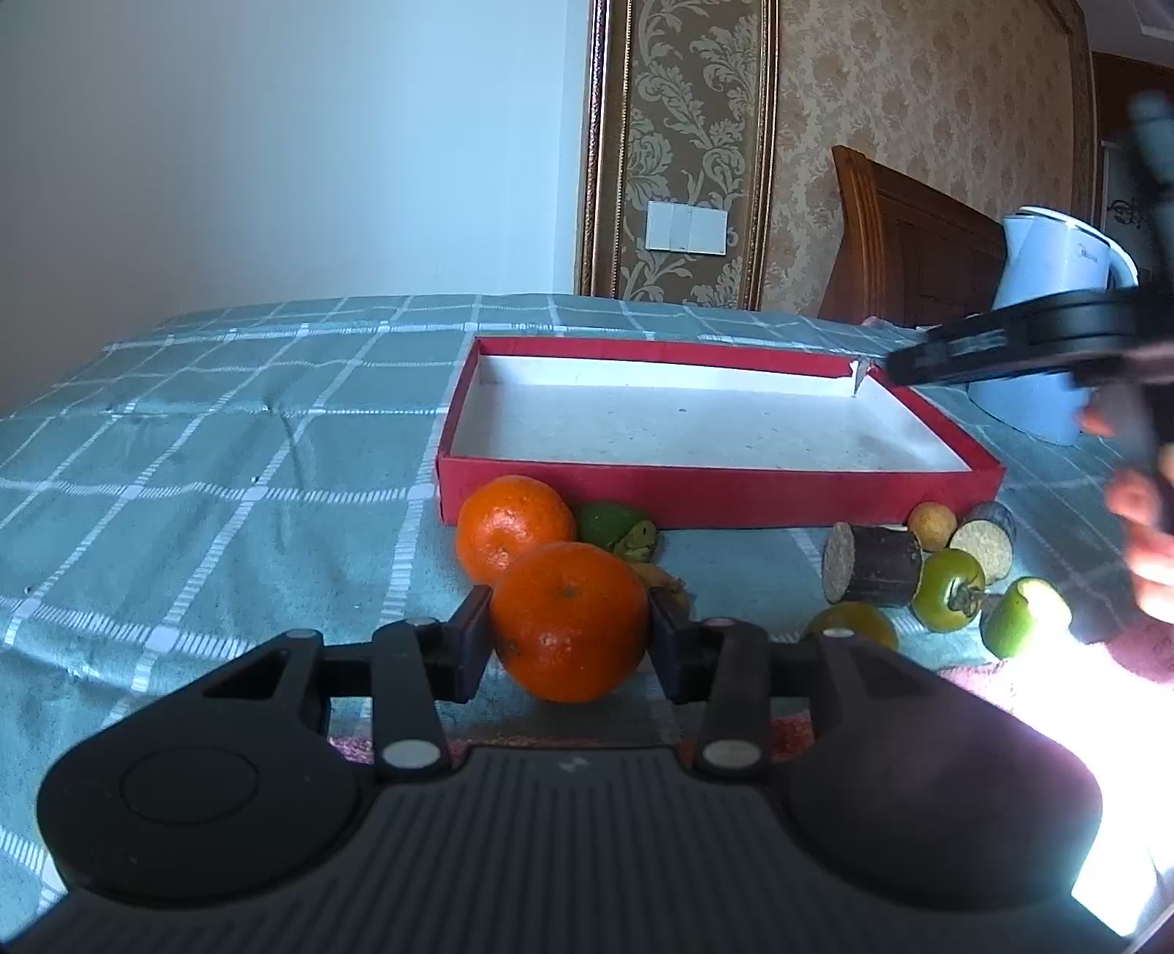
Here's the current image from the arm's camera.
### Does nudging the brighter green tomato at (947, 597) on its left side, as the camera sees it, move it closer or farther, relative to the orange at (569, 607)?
farther

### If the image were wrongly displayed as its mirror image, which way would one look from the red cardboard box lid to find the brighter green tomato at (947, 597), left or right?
left

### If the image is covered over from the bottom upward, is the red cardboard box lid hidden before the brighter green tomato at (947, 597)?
no

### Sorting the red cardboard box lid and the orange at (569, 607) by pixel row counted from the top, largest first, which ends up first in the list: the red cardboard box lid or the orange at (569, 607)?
the orange

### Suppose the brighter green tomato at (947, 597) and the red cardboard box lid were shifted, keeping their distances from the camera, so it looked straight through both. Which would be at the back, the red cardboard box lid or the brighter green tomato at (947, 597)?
the red cardboard box lid

